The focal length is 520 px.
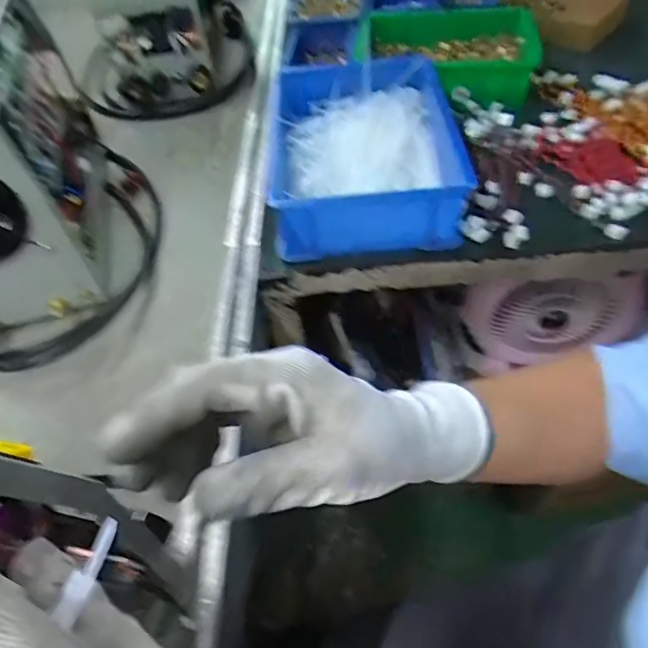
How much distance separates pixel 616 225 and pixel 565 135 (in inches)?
6.98

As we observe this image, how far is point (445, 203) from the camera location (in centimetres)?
52.7

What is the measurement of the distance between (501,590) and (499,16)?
803 millimetres

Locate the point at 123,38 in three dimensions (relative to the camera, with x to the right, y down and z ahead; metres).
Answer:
(-0.304, -0.432, 0.783)

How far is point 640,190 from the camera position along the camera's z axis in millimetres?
572

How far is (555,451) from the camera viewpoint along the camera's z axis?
333mm

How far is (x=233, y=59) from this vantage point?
35.56 inches

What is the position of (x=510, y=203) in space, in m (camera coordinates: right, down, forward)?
(0.213, -0.137, 0.590)

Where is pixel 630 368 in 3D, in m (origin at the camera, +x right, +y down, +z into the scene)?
(0.182, 0.026, 0.307)

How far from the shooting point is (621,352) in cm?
32.3

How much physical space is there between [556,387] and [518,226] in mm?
290

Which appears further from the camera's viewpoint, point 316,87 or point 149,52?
point 149,52

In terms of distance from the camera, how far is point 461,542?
0.455 metres

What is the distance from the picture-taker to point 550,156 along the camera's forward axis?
25.79 inches

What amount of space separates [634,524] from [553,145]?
552mm

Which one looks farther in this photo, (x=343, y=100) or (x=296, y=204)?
(x=343, y=100)

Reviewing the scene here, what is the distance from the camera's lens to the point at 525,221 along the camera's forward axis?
1.869 feet

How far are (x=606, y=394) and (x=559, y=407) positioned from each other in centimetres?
2.8

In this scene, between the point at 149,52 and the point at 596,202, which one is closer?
the point at 596,202

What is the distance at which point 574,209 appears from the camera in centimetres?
59.5

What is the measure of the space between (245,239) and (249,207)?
47 millimetres

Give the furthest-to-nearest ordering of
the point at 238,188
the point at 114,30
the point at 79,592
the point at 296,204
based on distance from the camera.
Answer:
the point at 114,30
the point at 238,188
the point at 296,204
the point at 79,592

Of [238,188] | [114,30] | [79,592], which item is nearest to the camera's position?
[79,592]
